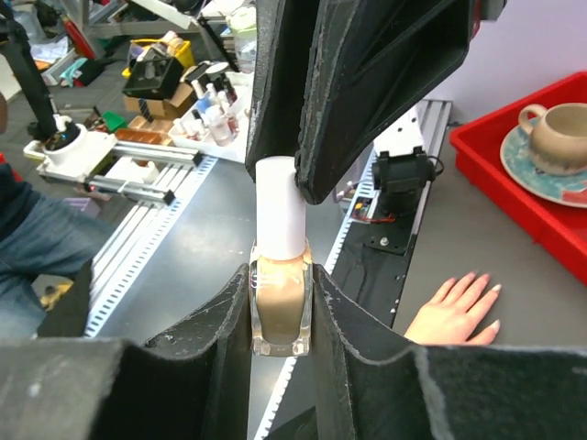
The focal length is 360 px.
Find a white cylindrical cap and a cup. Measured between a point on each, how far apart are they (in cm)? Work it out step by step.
White cylindrical cap: pixel (280, 201), depth ≈ 10.5 cm
Cup: pixel (557, 135), depth ≈ 53.8 cm
Difference across the image ≈ 42.3 cm
Depth difference = 53.8 - 10.5 = 43.3 cm
Total distance = sqrt(difference across the image^2 + depth difference^2) = sqrt(42.3^2 + 43.3^2) = 60.5 cm
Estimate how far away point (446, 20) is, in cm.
11.6
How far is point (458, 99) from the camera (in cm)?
78.0
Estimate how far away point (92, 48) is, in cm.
333.3
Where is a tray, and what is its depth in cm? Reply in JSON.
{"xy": [557, 226], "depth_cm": 47.3}
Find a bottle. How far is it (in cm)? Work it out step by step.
Location: (282, 283)
Edges: (281, 157), (281, 356)
Apparent size = 356 - 157 = 199 px
True size ≈ 6.6 cm
Distance = focal length * true size / apparent size = 360 * 6.6 / 199 = 11.9 cm
